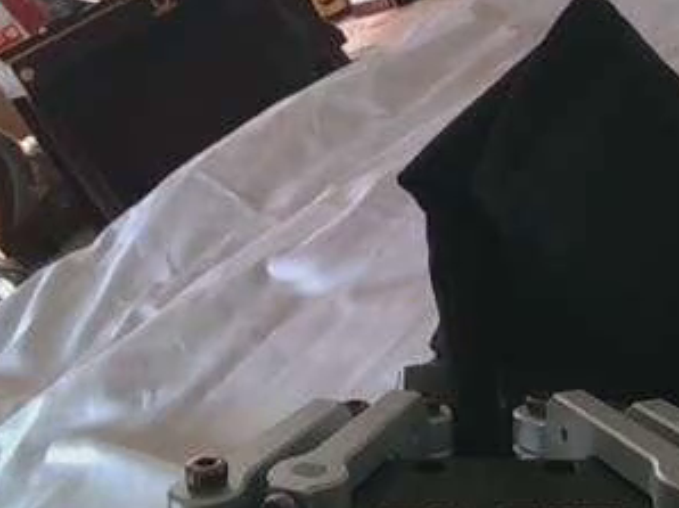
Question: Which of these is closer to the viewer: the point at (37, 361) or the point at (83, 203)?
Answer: The point at (37, 361)

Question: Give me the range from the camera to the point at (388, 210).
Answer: 57 centimetres

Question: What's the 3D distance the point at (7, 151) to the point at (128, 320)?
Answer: 348 centimetres

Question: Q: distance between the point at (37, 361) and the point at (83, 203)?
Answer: 290 centimetres

